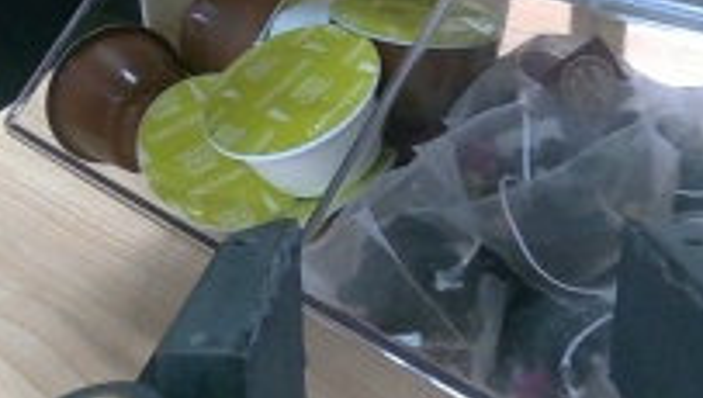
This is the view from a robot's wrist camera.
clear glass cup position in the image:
Clear glass cup not found.
